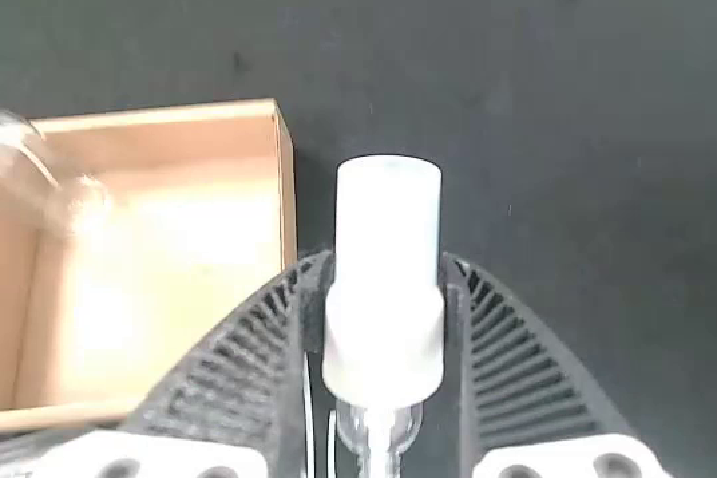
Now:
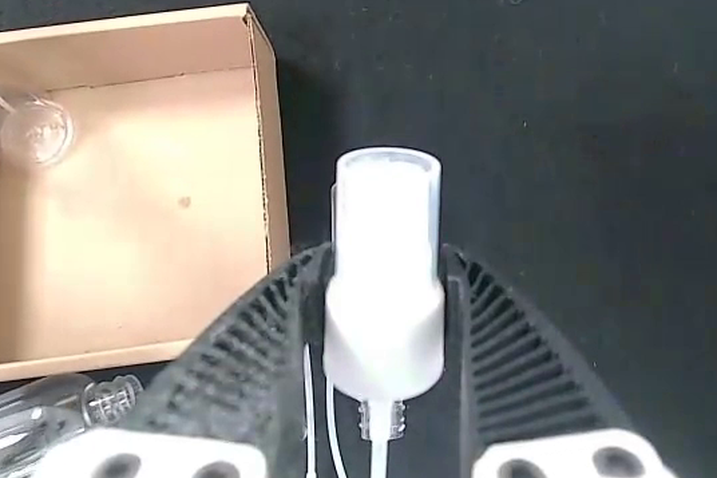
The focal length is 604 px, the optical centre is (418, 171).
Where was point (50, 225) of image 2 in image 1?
[81, 290]
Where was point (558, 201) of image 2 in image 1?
[538, 278]
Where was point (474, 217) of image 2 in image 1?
hidden
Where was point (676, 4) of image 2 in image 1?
[636, 114]
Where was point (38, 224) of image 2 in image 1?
[70, 288]
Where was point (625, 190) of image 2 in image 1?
[596, 270]
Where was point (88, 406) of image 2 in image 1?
hidden
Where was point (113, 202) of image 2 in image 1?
[140, 270]
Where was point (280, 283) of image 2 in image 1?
on the gripper
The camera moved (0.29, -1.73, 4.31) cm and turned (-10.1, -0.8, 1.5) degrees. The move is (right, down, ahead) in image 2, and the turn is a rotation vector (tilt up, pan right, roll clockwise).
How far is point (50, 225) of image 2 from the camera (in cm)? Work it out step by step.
In image 1: (81, 290)
Lens distortion: small
Corrected for the turn = (81, 290) rotated by (10.1, 0.8, -1.5) degrees = (100, 190)
Disparity in x = 100 − 50 = 50 px
Pixels from centre = 100 − 418 = -318 px
Depth = (focal length × move right − pixels from centre × move ahead) / disparity = (604 × 0.29 − (-318) × 4.31) / 50 = (175.16 − (-1370.58)) / 50 = 1545.74 / 50 = 30.9 cm
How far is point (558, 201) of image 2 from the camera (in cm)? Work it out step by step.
In image 1: (538, 278)
Lens distortion: small
Corrected for the turn = (538, 278) rotated by (10.1, 0.8, -1.5) degrees = (546, 167)
Disparity in y = 167 − 201 = -34 px
Pixels from centre = 167 − 171 = -4 px
Depth = (focal length × move down − pixels from centre × move ahead) / disparity = (604 × (-1.73) − (-4) × 4.31) / (-34) = (-1044.92 − (-17.24)) / (-34) = -1027.68 / (-34) = 30.2 cm
